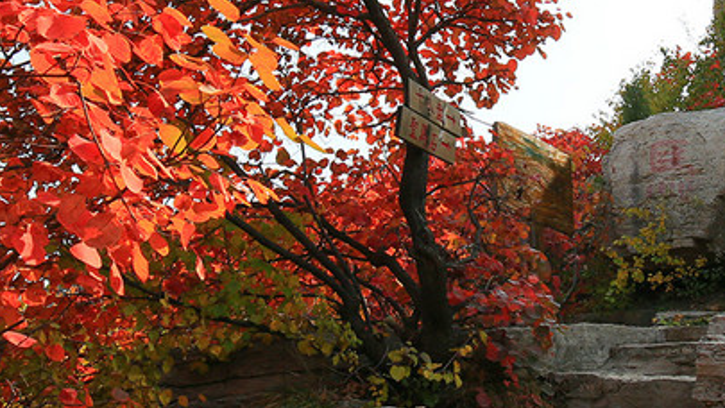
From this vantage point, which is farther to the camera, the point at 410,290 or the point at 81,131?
the point at 410,290

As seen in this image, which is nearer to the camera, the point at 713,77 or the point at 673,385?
the point at 673,385

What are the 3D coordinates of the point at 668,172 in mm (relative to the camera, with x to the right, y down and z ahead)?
(3514, -345, 10662)

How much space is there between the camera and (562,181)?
11.1m

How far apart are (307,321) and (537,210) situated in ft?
18.6

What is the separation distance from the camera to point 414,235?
17.8 ft

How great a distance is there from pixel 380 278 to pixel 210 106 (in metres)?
3.87

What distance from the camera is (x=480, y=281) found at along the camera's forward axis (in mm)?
5825

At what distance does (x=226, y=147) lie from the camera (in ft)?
7.93

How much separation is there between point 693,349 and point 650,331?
80 centimetres

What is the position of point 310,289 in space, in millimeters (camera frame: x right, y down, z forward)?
(-300, 508, 6011)

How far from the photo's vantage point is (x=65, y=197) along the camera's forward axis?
169 centimetres

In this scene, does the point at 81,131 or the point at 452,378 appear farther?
the point at 452,378

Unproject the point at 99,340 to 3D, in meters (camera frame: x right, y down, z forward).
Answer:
(-1.25, 0.65, 4.94)

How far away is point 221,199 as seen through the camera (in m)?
2.35

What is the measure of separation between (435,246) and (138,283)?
63.3 inches

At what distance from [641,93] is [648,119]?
246cm

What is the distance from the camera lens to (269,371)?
608 cm

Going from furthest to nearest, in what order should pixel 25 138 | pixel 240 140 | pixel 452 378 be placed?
1. pixel 452 378
2. pixel 25 138
3. pixel 240 140

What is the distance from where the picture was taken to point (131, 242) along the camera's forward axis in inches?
78.9

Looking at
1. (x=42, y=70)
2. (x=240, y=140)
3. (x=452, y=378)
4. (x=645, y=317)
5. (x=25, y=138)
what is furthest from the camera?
(x=645, y=317)

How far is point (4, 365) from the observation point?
4169 millimetres

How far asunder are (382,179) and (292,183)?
3.37 feet
